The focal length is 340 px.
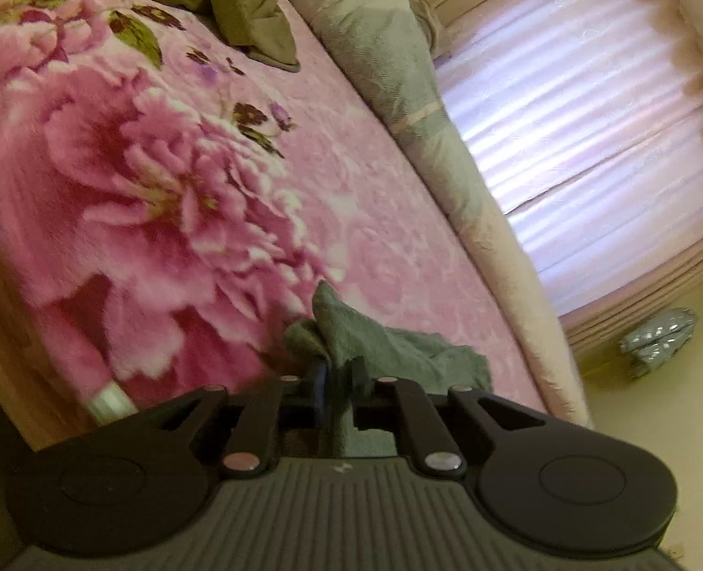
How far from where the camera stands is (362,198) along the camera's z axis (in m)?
0.387

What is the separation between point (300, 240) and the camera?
24.8cm

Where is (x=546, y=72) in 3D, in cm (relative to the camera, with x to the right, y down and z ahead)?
(99.5, -108.1, 128.7)

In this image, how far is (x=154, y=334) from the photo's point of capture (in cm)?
12.8

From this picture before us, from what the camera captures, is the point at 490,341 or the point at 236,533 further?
the point at 490,341

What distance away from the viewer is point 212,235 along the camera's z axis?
0.588 ft

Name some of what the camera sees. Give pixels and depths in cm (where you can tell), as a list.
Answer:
- small grey-green cloth [385, 349]
- pink floral blanket [173, 180]: 16.8 cm
- olive garment [252, 22]: 29.2 cm
- lit curtain [579, 137]: 140.6 cm
- rolled grey-beige quilt [396, 101]: 66.7 cm

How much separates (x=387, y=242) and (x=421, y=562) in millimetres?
364

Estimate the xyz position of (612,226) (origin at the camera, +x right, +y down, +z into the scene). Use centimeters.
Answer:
(150.8, -34.2, 154.4)

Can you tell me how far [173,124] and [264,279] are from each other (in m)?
0.120

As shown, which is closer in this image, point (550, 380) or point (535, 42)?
point (550, 380)

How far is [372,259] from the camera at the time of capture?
1.093 feet

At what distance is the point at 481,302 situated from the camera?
67.7 cm

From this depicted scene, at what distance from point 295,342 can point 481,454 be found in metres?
0.115

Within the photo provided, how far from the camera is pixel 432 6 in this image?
47.17 inches

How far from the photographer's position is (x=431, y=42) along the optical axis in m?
1.249

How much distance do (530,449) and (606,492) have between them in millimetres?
21

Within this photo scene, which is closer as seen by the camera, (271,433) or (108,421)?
(271,433)
